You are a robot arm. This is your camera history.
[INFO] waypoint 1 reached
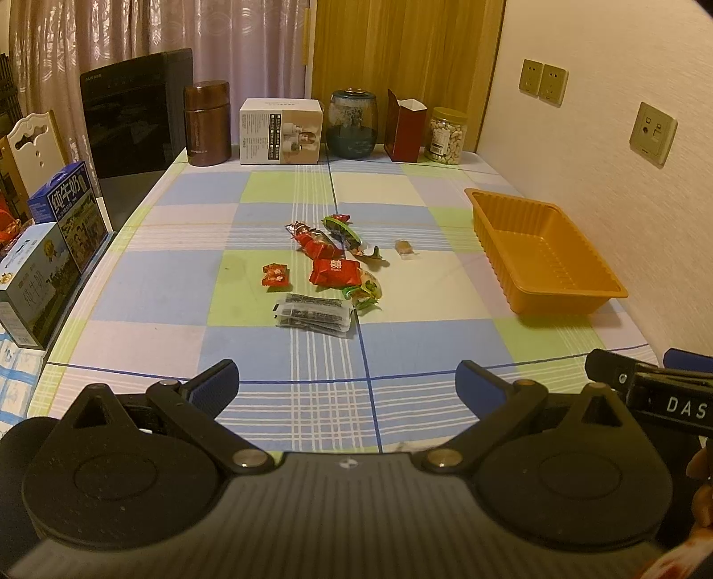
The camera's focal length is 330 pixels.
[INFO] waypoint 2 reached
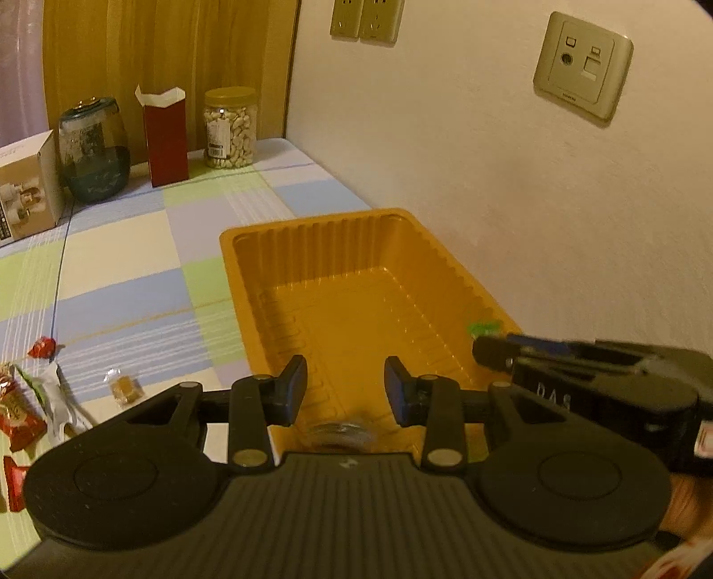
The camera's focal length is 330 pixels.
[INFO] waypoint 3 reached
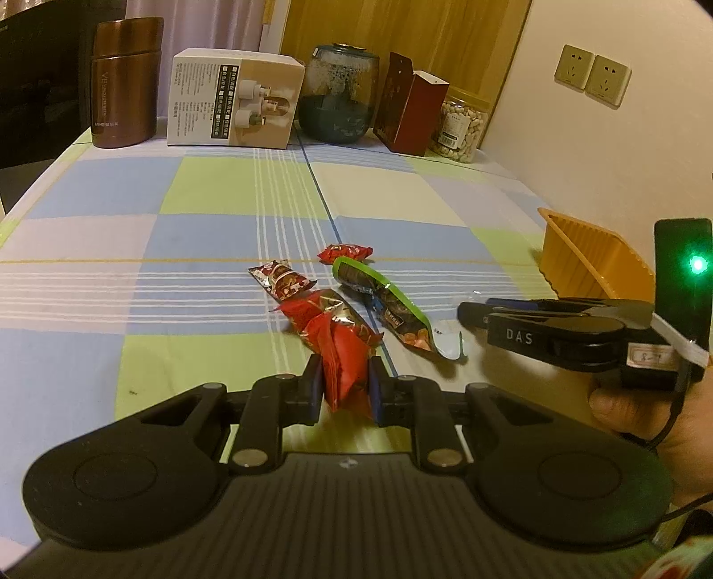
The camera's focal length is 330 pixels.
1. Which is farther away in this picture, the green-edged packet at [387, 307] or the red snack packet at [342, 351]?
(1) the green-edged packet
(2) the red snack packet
(1)
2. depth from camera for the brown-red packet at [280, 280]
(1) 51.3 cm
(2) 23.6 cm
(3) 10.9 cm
(2)
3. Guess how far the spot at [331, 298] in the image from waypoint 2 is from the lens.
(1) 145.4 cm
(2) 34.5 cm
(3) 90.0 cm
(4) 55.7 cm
(2)
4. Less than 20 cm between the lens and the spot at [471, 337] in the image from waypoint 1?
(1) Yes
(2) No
(2)
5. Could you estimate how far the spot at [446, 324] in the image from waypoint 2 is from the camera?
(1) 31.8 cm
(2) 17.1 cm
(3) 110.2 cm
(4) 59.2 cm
(1)
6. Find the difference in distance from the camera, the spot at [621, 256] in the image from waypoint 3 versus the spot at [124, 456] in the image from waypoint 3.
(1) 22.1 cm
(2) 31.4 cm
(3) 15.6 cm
(2)
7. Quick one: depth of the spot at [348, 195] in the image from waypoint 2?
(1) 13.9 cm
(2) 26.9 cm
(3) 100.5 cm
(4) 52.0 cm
(4)
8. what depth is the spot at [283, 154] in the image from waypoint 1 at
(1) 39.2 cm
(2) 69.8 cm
(2)
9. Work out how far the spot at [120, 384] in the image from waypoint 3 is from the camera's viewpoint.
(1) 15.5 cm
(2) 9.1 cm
(1)
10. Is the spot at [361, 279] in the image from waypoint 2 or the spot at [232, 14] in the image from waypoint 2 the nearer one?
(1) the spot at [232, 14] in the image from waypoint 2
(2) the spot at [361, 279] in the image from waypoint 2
(2)
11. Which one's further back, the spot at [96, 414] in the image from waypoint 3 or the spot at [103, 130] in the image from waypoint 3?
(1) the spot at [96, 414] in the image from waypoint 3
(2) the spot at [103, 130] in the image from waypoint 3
(2)
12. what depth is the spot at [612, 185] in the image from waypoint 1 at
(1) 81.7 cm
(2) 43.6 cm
(2)
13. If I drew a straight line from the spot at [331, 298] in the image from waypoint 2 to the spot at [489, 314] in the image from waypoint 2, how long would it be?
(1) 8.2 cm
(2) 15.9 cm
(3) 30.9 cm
(2)
